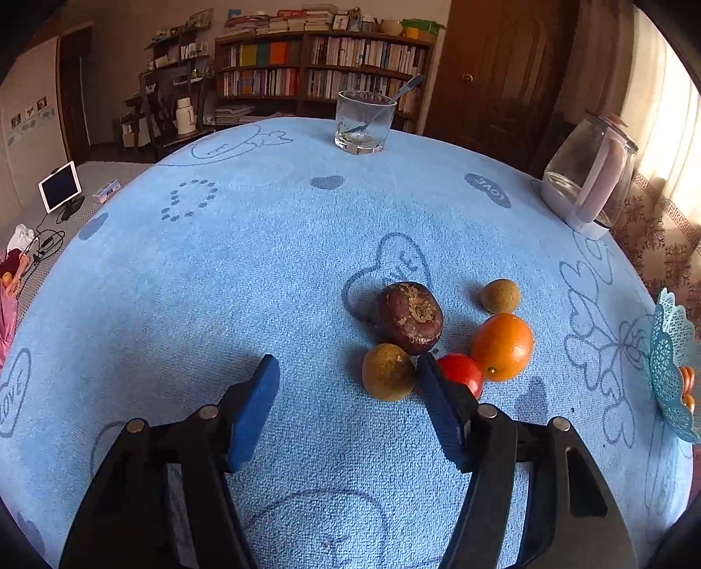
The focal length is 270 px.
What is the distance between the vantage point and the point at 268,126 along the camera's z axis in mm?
342

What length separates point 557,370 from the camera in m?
0.142

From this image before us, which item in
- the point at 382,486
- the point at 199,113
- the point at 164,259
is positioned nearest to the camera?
the point at 382,486

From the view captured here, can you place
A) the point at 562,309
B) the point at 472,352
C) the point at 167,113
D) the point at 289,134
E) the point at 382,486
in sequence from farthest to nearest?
1. the point at 167,113
2. the point at 289,134
3. the point at 562,309
4. the point at 472,352
5. the point at 382,486

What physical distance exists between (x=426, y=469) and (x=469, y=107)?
6.569 feet

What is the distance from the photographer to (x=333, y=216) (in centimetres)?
20.8

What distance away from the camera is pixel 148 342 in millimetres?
120

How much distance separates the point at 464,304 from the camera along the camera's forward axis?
0.170m

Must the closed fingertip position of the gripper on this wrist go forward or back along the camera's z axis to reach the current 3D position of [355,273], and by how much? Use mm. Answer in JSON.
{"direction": "forward", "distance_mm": 44}

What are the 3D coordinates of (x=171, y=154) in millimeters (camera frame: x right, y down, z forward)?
(-228, -173, 261)

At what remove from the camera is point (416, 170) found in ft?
0.971

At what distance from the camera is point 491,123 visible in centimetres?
141.1

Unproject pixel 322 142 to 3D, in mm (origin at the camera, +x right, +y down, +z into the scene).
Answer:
(-35, -196, 323)

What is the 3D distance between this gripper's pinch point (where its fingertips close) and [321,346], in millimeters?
17

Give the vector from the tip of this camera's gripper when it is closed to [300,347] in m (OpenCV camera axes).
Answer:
(-0.024, -0.004, 0.006)

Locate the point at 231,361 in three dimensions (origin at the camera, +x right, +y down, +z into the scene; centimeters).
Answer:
(-6.0, 3.7, 12.5)

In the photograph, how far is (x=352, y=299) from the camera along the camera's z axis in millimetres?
161

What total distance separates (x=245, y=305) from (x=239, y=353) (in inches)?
1.20

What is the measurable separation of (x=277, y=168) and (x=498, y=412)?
0.274 meters

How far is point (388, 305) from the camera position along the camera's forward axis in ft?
0.443

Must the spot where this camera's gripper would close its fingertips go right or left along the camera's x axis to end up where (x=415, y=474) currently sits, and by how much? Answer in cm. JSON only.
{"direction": "right", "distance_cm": 3.1}

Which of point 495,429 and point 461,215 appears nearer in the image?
point 495,429

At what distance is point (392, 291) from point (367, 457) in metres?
0.084

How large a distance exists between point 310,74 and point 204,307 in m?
1.956

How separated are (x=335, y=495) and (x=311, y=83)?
204.8 cm

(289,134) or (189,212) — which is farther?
(289,134)
